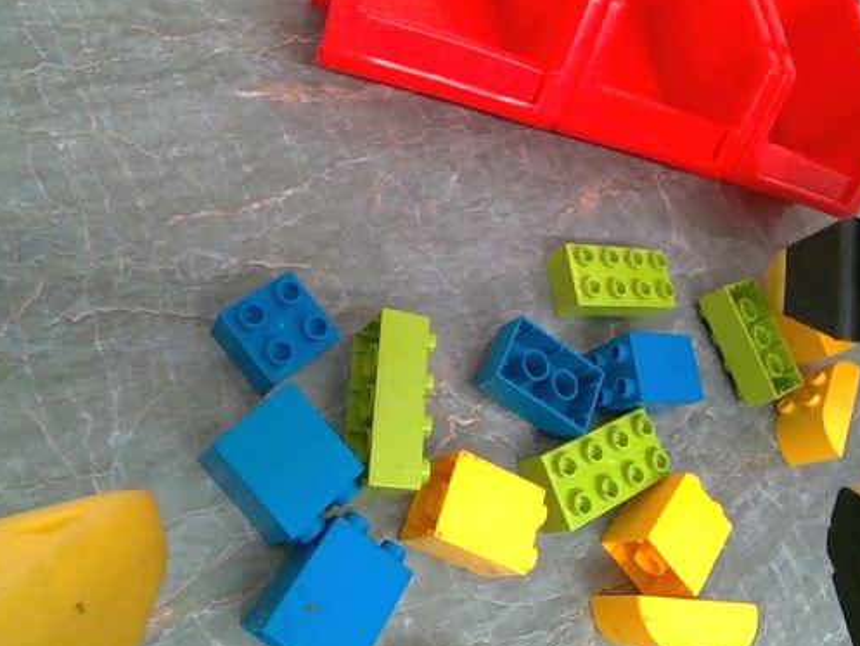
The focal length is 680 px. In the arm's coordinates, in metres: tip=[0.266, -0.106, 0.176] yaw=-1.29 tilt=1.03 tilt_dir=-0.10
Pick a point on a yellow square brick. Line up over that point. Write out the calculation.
Yellow square brick: at (478, 515)
Spot straight below the gripper: (231, 575)
Offset right in the picture ≈ 0.074 m
Offset up in the picture ≈ 0.020 m
Picture right, in the arm's axes = (cos(yaw), sin(yaw)) = (cos(-1.29), sin(-1.29)) = (0.277, -0.961)
Picture up, in the arm's axes = (-sin(yaw), cos(yaw)) = (0.961, 0.277)
Move = offset right × picture right + offset up × picture up = 0.074 × (0.277, -0.961) + 0.020 × (0.961, 0.277) = (0.040, -0.066) m
Goal = tip + move = (0.266, -0.106) + (0.040, -0.066) = (0.306, -0.172) m
Length of the move = √(0.040² + (-0.066)²) = 0.077 m
Lined up to begin with (within 0.02 m)? 0.077 ≥ 0.02, so no
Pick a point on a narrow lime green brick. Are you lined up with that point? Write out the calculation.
Narrow lime green brick: at (601, 281)
Spot straight below the gripper: (231, 575)
Offset right in the picture ≈ 0.146 m
Offset up in the picture ≈ 0.132 m
Picture right, in the arm's axes = (cos(yaw), sin(yaw)) = (cos(-1.29), sin(-1.29)) = (0.277, -0.961)
Picture up, in the arm's axes = (-sin(yaw), cos(yaw)) = (0.961, 0.277)
Move = offset right × picture right + offset up × picture up = 0.146 × (0.277, -0.961) + 0.132 × (0.961, 0.277) = (0.167, -0.104) m
Goal = tip + move = (0.266, -0.106) + (0.167, -0.104) = (0.433, -0.210) m
Length of the move = √(0.167² + (-0.104)²) = 0.197 m
Lined up (within 0.02 m)? 0.197 ≥ 0.02, so no
